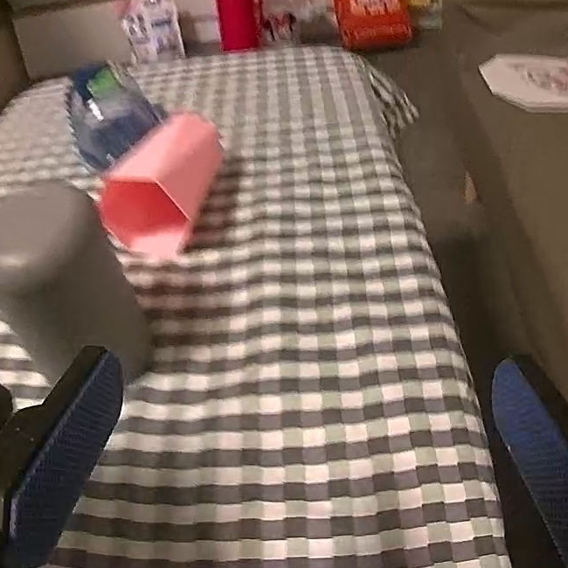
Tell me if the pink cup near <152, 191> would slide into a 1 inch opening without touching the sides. No.
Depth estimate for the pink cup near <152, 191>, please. 343 millimeters.
